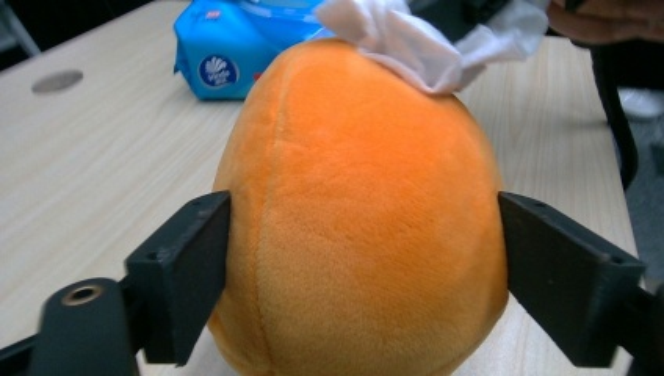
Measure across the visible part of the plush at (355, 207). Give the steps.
Physical size: about 6.9 cm
Edge pixels: (232, 205), (498, 211)
Size in the image = sqrt((498 - 232)^2 + (211 - 205)^2) = 266 px
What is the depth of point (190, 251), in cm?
6.9
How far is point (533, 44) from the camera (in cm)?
11.5
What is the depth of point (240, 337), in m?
0.080
